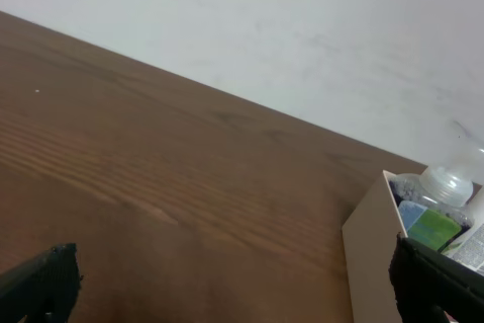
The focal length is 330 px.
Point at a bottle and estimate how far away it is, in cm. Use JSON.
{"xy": [431, 194], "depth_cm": 29.8}
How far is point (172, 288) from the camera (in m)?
0.260
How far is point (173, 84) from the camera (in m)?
0.570
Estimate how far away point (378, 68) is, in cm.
56.1
